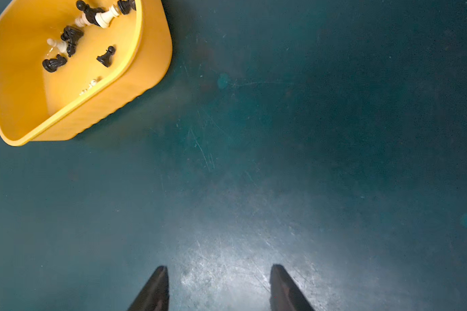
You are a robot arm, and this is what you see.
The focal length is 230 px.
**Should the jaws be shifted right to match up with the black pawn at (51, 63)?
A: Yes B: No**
B

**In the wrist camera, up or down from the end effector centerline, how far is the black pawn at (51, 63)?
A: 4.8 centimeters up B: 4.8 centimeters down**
A

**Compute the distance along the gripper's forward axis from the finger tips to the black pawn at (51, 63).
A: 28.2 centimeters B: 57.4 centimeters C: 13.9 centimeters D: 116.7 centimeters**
A

